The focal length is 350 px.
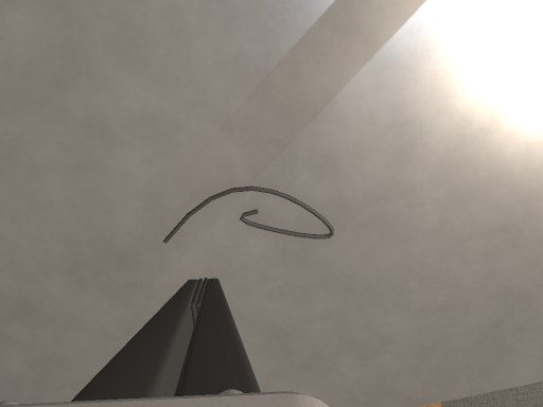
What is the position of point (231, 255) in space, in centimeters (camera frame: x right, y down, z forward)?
(-4.6, 6.1, 40.2)

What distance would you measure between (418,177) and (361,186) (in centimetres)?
6.1

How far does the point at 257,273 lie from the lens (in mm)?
411

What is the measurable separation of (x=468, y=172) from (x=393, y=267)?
0.133 metres

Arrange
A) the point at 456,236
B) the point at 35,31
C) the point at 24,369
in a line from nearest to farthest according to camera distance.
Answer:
the point at 35,31 < the point at 456,236 < the point at 24,369

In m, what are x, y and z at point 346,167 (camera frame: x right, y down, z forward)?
(0.079, -0.038, 0.367)

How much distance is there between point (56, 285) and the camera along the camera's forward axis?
1.365ft

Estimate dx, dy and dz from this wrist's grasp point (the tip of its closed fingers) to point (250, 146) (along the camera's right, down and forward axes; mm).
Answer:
(2, -91, 239)

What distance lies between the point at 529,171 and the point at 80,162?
478 millimetres

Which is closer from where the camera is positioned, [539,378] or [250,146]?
[250,146]

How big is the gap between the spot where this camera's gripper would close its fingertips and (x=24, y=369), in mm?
493

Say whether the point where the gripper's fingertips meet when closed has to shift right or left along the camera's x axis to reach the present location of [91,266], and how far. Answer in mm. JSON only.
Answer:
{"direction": "left", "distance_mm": 189}

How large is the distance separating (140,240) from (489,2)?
0.423m

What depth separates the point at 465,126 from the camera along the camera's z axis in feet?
1.157

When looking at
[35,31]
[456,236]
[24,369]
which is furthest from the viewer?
[24,369]

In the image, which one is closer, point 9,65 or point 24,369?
point 9,65

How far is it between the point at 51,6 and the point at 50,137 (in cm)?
12.2

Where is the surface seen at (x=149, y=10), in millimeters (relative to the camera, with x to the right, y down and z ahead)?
(-113, -178, 317)

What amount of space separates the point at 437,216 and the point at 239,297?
0.815 feet

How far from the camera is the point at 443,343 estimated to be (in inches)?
17.52

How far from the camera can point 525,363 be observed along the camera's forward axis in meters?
0.456

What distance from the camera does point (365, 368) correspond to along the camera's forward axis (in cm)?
45.9

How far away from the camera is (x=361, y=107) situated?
34.6 centimetres

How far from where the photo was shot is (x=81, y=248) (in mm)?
399

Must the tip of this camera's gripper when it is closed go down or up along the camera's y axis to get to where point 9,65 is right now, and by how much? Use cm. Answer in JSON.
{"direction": "up", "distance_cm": 16.5}

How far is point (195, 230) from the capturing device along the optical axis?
39.2 cm
